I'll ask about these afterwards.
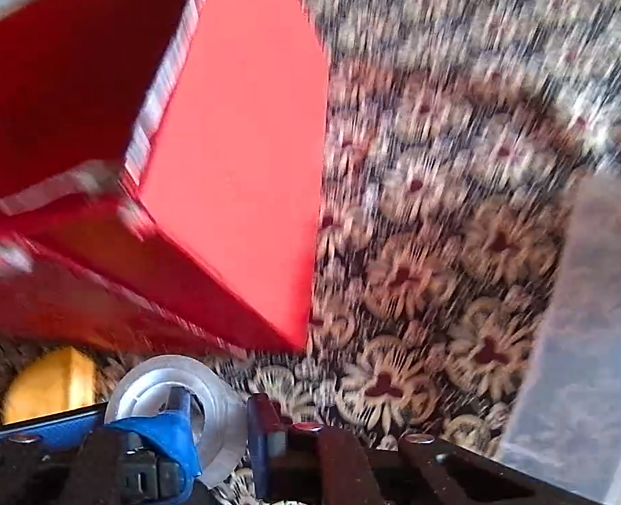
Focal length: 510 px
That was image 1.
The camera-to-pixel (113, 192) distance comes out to 12.7 centimetres.
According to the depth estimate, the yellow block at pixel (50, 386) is 23.7 centimetres from the camera.
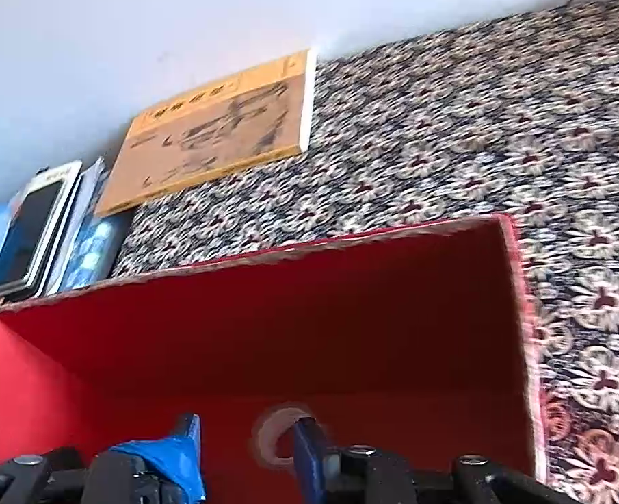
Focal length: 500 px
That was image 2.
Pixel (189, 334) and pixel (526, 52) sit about 39.3 centimetres from each other.
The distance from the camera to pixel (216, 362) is 26.8 centimetres.
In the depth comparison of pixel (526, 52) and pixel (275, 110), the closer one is pixel (526, 52).
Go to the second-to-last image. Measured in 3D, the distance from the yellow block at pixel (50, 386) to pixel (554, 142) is 28.8 centimetres.
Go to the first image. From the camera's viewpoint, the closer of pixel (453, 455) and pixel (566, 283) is pixel (453, 455).
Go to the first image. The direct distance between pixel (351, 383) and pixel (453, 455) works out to 13.9 centimetres.
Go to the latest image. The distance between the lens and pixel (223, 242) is 41.6 centimetres.
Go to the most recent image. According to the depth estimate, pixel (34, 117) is 62.8 centimetres from the camera.
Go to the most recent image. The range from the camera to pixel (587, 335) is 24.9 centimetres.
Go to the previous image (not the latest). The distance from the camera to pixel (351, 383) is 21.9 centimetres.
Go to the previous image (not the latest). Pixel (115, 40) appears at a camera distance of 28.6 centimetres.
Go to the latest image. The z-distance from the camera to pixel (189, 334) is 25.0 centimetres.
